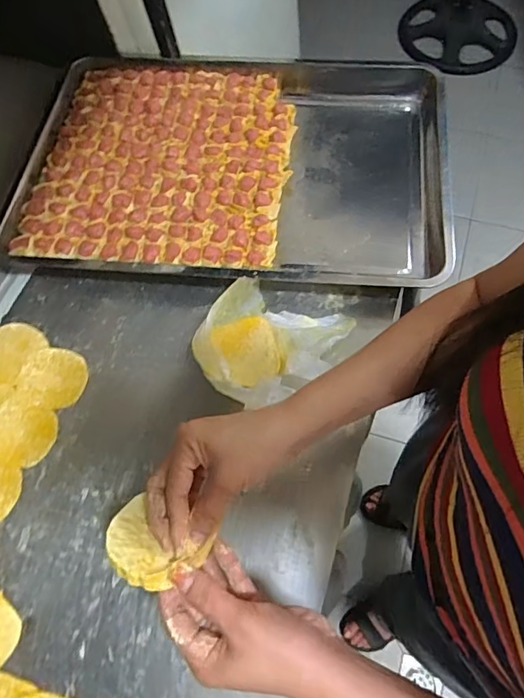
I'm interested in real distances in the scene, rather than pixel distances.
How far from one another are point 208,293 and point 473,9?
2.03 metres

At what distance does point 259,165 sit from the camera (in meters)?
0.66

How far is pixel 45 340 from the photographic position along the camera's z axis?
2.092ft

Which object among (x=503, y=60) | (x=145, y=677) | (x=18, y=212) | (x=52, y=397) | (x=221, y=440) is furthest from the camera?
(x=503, y=60)

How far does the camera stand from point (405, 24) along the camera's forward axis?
1.90m

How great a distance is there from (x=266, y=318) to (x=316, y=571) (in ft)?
0.89

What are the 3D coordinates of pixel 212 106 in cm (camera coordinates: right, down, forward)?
(-7.4, -37.2, 71.3)

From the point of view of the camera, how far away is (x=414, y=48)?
1.93 meters

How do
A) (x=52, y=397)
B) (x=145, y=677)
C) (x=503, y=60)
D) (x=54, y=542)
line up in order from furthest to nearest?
1. (x=503, y=60)
2. (x=52, y=397)
3. (x=54, y=542)
4. (x=145, y=677)

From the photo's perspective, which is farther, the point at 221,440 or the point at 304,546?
the point at 304,546

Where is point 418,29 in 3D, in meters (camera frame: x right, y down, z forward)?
(0.661, -1.359, 1.860)

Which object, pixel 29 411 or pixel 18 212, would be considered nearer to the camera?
pixel 29 411

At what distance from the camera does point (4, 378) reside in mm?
624

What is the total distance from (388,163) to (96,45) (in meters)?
0.50

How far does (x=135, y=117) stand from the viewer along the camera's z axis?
2.378ft

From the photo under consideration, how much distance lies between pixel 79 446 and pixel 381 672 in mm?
397

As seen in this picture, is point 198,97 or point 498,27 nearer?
point 198,97

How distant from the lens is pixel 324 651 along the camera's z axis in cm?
32.7

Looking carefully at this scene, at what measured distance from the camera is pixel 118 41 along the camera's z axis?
2.400 feet

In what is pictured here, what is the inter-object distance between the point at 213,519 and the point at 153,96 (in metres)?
0.64

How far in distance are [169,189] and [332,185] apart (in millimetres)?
231

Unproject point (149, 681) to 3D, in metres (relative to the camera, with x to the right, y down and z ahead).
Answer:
(-0.100, 0.304, 0.494)

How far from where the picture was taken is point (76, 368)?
2.029ft
